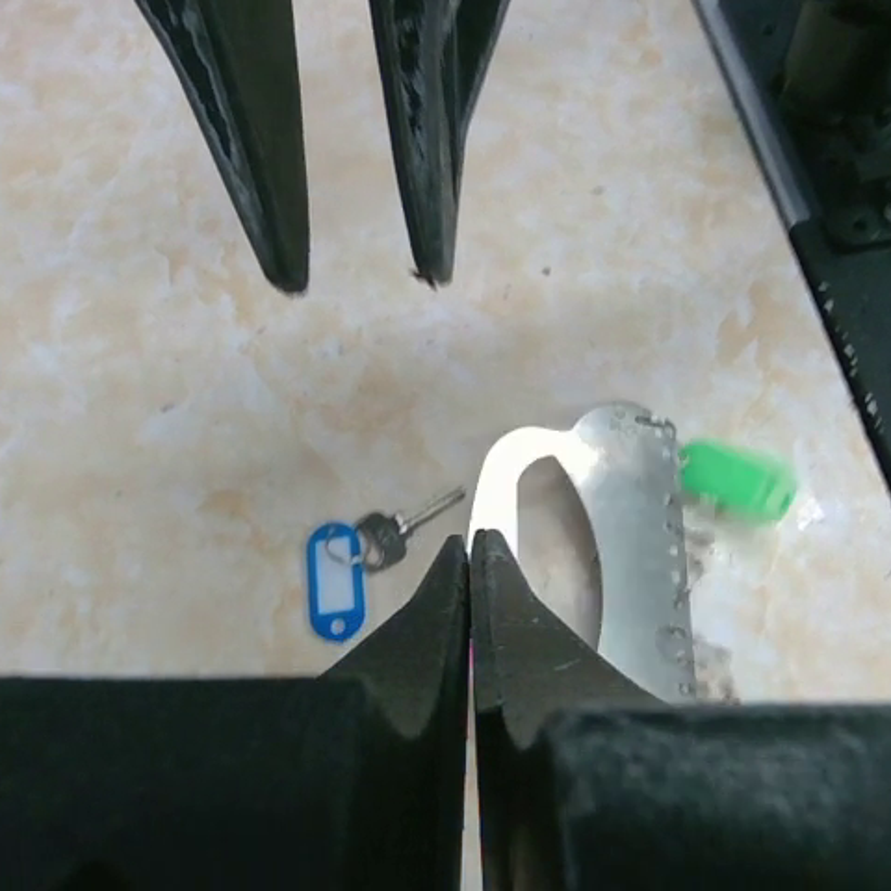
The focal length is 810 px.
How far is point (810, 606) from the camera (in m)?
0.31
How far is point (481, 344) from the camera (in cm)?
37.3
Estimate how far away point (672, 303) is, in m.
0.38
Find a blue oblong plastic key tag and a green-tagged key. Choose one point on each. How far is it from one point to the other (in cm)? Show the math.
Blue oblong plastic key tag: at (333, 565), depth ~ 32.5 cm
Green-tagged key: at (732, 477), depth ~ 31.8 cm
Gap across the image ~ 16.3 cm
Depth gap = 32.5 - 31.8 = 0.7 cm
Distance = sqrt(gap across the image**2 + depth gap**2) = sqrt(16.3**2 + 0.7**2) = 16.3 cm
